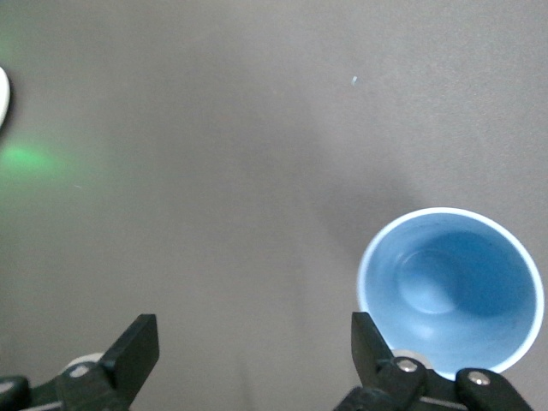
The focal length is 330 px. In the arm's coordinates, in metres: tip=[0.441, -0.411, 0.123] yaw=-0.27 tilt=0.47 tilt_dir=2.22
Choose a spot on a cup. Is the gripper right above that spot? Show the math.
Cup: at (449, 286)
Where the gripper would land: (319, 308)
Offset right in the picture ~ 0.100 m
Offset up in the picture ~ 0.018 m
Picture right, in the arm's axes = (cos(yaw), sin(yaw)) = (cos(-0.27), sin(-0.27)) = (0.964, -0.267)
Picture up, in the arm's axes = (-sin(yaw), cos(yaw)) = (0.267, 0.964)
Move = offset right * picture right + offset up * picture up = 0.100 * (0.964, -0.267) + 0.018 * (0.267, 0.964) = (0.101, -0.009) m
New position = tip + move = (0.441, -0.411) + (0.101, -0.009) = (0.542, -0.420) m
Length of the move = sqrt(0.101**2 + (-0.009)**2) = 0.101 m
Lined up (within 0.02 m)? 0.101 >= 0.02, so no
